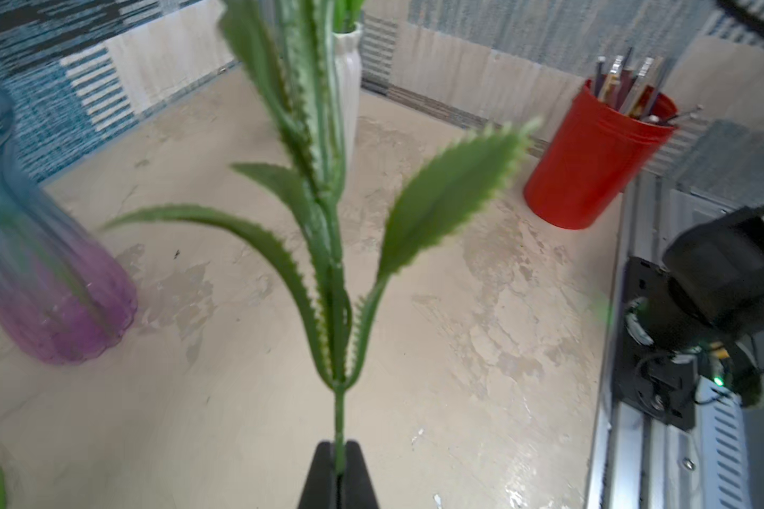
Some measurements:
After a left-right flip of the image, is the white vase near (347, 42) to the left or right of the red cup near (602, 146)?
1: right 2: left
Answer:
1
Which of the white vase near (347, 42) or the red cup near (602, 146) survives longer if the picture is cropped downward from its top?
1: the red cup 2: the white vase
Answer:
1
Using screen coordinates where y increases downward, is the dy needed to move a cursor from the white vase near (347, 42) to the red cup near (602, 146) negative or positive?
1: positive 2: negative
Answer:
1
